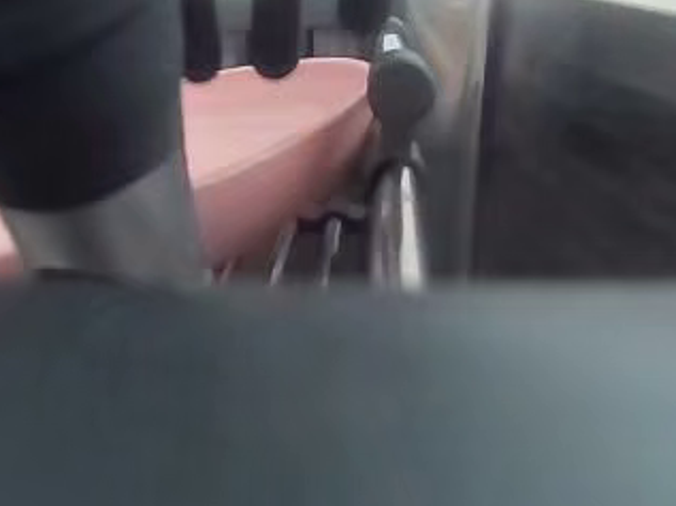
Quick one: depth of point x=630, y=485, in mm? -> The camera is 45 mm from point x=630, y=485.
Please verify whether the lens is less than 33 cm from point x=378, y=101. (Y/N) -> Y
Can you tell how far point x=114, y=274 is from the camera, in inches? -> Close to 2.3 in.
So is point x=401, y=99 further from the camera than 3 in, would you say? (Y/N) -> Y
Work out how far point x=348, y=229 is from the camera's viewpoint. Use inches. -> The depth is 5.1 in.
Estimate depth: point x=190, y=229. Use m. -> Close to 0.070 m.
